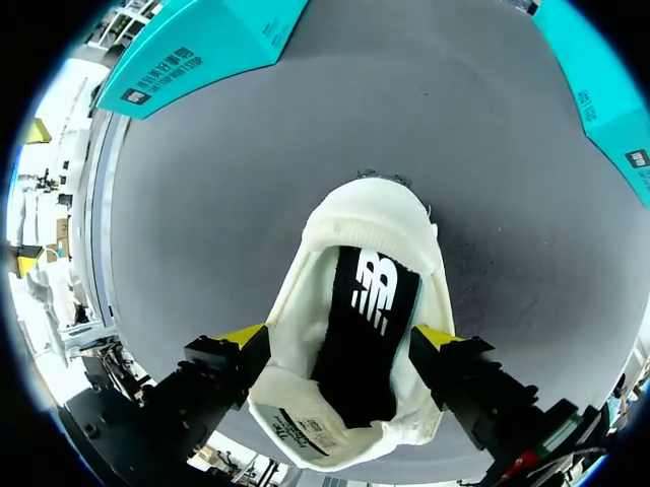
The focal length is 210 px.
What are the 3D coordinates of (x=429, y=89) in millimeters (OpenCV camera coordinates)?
(82, -150, 146)

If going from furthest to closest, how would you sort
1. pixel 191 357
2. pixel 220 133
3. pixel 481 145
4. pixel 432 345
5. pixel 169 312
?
pixel 169 312
pixel 220 133
pixel 481 145
pixel 432 345
pixel 191 357

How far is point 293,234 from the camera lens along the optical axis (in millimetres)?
186

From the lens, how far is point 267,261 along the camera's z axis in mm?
195

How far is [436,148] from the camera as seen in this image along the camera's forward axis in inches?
6.05

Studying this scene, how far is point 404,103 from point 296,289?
7.02 inches

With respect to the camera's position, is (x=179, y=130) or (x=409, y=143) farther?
(x=179, y=130)

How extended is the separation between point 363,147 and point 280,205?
89 millimetres

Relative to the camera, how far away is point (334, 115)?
0.17 meters

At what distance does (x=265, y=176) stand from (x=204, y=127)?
132 mm

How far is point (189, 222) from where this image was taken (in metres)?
0.21

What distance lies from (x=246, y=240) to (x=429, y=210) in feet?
0.56

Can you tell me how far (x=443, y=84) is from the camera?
141 mm

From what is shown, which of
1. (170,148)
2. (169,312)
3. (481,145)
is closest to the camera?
(481,145)

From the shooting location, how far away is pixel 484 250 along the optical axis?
15.5cm

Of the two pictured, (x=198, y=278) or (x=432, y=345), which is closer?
(x=432, y=345)

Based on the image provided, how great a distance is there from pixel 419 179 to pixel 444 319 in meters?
0.11

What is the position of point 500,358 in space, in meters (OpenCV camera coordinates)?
(0.171, 0.117, 0.159)

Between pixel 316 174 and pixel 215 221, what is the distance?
12.3cm

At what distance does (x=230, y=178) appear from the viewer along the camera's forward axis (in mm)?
194

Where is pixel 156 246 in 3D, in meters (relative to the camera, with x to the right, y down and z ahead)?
(-0.281, -0.006, 0.236)

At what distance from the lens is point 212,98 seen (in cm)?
19.1

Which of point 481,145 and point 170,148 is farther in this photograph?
point 170,148
